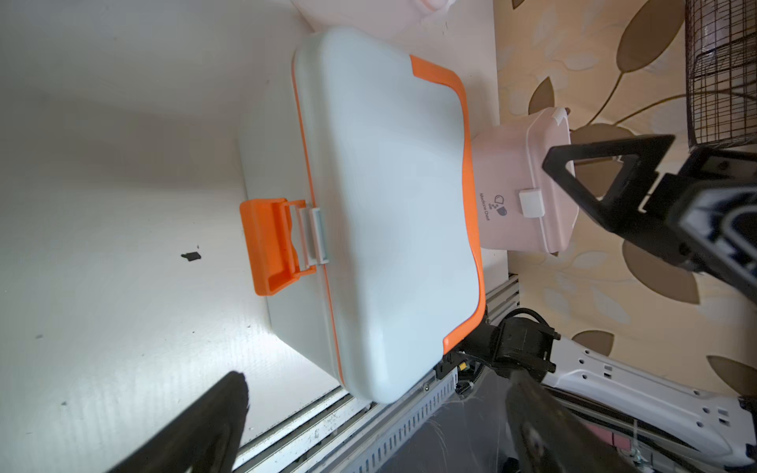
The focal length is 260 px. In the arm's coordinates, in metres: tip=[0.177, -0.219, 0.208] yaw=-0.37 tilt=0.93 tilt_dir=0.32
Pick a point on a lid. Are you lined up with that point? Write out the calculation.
Lid: at (382, 105)
Spot straight below the gripper: (218, 308)
Gap right in the image ≈ 0.044 m
Gap up in the image ≈ 0.129 m
Image right, in the arm's axes = (cos(yaw), sin(yaw)) = (cos(-0.37), sin(-0.37)) = (0.932, -0.362)
Image up, in the arm's axes = (-sin(yaw), cos(yaw)) = (0.362, 0.932)
Move = gap right × image right + gap up × image up = 0.044 × (0.932, -0.362) + 0.129 × (0.362, 0.932) = (0.088, 0.104) m
New position = tip + move = (0.177, -0.219) + (0.088, 0.104) = (0.265, -0.115) m
Length of the move = √(0.088² + 0.104²) = 0.136 m
Lined up (within 0.02 m)? 0.136 ≥ 0.02, so no
